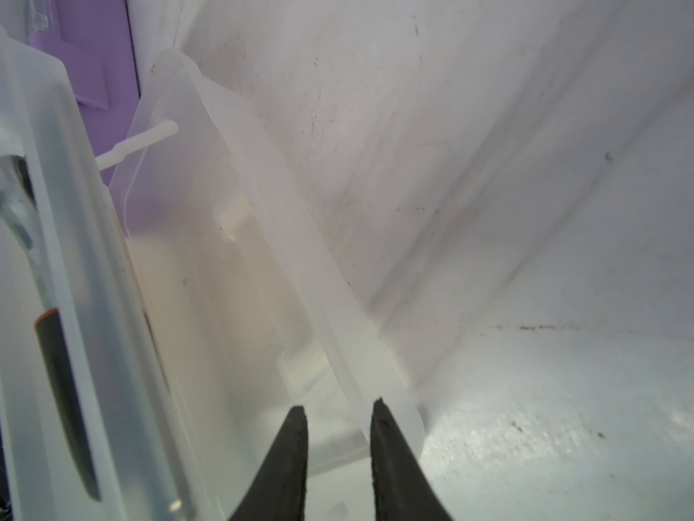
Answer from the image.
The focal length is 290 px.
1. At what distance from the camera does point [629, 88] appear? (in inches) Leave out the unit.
4.3
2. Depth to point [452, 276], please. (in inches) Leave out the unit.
5.8
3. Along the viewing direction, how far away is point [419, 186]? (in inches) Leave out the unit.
6.0
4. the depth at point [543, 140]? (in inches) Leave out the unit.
4.9
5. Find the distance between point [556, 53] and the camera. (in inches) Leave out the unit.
4.7
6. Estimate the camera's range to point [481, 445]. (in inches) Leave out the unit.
5.9
